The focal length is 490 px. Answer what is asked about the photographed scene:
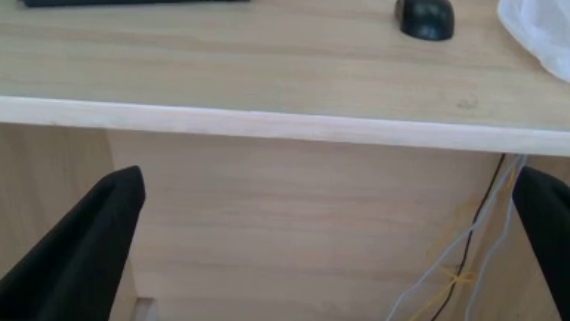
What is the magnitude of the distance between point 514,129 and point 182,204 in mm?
722

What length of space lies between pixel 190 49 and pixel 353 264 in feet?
2.386

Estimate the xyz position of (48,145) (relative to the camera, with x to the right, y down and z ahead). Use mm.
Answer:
(-312, -18, 648)

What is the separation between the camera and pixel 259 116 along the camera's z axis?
31.6cm

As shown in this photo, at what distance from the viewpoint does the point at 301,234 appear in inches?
38.70

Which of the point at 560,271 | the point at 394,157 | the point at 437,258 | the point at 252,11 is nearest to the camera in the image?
the point at 560,271

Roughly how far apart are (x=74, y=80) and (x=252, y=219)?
0.653m

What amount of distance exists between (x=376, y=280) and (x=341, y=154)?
1.099 feet

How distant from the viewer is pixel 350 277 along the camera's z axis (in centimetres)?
104.3

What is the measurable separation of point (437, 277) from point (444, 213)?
0.534 ft

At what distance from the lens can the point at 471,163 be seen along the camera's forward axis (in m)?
0.879

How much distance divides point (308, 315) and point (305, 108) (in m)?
0.887

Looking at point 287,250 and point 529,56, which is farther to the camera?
point 287,250

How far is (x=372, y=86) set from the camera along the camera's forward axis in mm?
364

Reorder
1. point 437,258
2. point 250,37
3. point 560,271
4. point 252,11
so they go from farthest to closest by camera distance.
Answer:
point 437,258
point 252,11
point 250,37
point 560,271

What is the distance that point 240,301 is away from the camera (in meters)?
1.100

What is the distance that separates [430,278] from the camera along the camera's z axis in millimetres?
1018

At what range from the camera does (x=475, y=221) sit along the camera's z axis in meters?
0.933

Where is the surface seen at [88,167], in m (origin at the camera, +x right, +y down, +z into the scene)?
(-0.311, 0.014, 0.773)

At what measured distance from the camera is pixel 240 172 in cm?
90.3

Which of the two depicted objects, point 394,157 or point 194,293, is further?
point 194,293

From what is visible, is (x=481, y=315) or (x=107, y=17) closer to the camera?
(x=107, y=17)

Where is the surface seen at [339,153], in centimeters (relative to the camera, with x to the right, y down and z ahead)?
(9.9, -1.1, 88.0)
